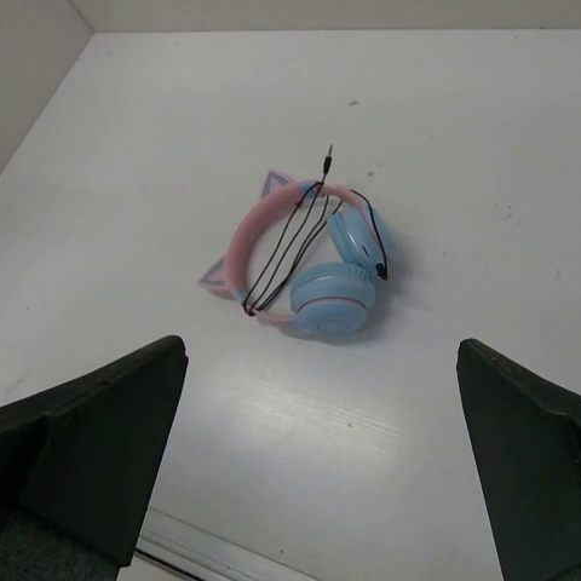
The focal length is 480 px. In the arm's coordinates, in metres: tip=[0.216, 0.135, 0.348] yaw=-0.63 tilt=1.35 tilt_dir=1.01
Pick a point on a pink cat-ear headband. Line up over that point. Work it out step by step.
Pink cat-ear headband: pixel (333, 295)
Going straight down, the gripper lands at: (432, 465)
Error right in the picture ≈ -0.073 m
Error up in the picture ≈ 0.144 m
Picture right, in the arm's axes = (cos(yaw), sin(yaw)) = (cos(-0.63), sin(-0.63)) = (0.808, -0.589)
Picture up, in the arm's axes = (-sin(yaw), cos(yaw)) = (0.589, 0.808)
Move = error right × picture right + error up × picture up = -0.073 × (0.808, -0.589) + 0.144 × (0.589, 0.808) = (0.026, 0.159) m
Target = tip + move = (0.216, 0.135) + (0.026, 0.159) = (0.242, 0.294) m
Distance to move = √(0.026² + 0.159²) = 0.161 m
Lined up before the move (within 0.02 m)? 0.161 ≥ 0.02, so no
